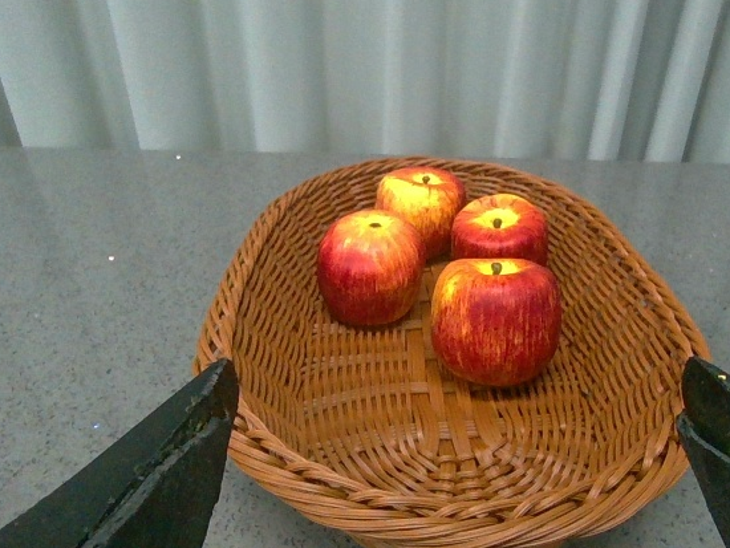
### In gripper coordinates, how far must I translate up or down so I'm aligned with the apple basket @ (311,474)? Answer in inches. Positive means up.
-3.3

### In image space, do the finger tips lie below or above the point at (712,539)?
above

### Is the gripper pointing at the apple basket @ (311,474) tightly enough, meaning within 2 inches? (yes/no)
no

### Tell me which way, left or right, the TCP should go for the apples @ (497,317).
right

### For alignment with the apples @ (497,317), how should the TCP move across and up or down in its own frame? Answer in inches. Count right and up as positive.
1.5, -3.4

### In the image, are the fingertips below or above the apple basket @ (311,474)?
above

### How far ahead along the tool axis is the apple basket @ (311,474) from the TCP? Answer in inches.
1.6

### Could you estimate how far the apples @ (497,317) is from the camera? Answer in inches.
10.2

